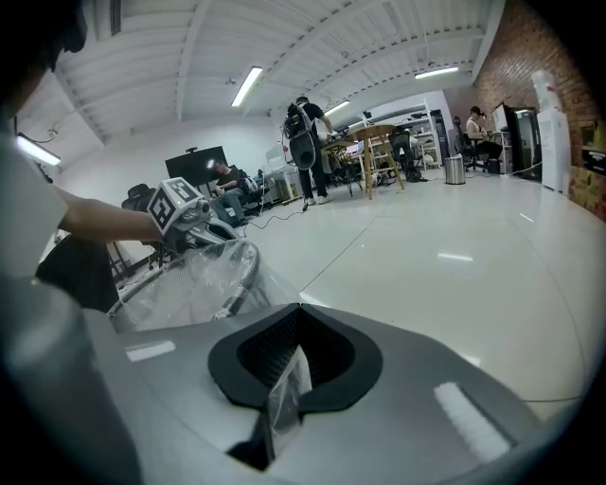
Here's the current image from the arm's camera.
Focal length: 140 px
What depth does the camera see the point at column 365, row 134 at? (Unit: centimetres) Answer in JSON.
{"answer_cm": 123.6}
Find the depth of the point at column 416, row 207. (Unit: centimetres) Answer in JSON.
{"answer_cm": 82.2}
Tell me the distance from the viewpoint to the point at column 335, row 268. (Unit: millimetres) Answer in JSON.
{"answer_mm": 517}
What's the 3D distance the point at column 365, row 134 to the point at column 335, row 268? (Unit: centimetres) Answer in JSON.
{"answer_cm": 150.7}
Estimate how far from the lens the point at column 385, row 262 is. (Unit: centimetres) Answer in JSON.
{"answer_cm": 45.3}
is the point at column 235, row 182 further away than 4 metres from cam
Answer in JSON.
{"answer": false}
